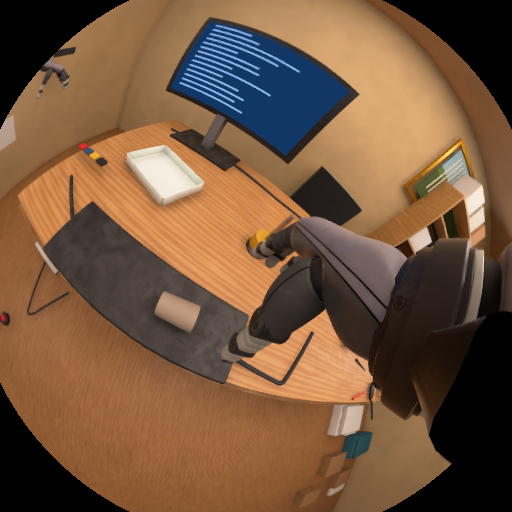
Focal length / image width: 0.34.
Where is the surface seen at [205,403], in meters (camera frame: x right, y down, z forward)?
(-0.332, 0.969, 0.804)

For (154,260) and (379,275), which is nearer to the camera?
(379,275)

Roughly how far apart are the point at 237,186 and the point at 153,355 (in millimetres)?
1095

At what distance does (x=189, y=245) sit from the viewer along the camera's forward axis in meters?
0.502

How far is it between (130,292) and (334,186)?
154.0 centimetres

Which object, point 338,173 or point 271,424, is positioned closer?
point 271,424

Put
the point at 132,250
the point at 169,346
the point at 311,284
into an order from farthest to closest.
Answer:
1. the point at 132,250
2. the point at 169,346
3. the point at 311,284

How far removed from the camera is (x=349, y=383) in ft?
1.944

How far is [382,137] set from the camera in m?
0.925

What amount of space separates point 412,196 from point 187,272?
1897mm

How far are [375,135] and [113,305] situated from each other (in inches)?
73.10

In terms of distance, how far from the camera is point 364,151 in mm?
1083

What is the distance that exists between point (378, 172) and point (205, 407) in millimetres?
2299

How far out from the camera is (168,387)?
0.746 meters

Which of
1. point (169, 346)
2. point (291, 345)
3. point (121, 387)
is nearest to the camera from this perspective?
point (169, 346)

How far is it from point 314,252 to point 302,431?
6.268 feet

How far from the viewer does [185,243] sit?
49.7cm

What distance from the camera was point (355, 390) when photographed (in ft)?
1.938

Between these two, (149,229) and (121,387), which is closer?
(149,229)

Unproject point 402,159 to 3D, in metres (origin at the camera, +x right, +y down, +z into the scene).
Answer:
(1.308, -0.861, 0.965)

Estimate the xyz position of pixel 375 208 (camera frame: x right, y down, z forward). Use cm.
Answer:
(120.4, -47.8, 140.0)

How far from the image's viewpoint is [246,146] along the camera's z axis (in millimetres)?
1383

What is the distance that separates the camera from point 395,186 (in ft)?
3.815
